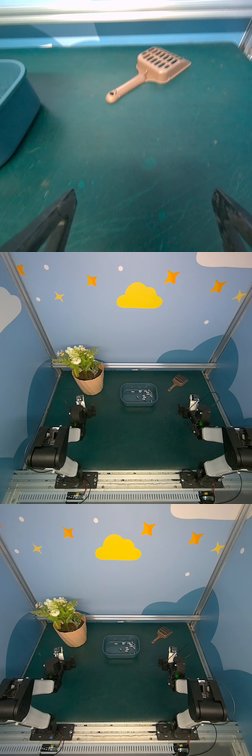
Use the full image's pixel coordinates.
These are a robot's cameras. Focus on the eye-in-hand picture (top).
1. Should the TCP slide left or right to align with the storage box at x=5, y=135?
left
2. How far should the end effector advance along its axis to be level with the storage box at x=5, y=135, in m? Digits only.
0.092
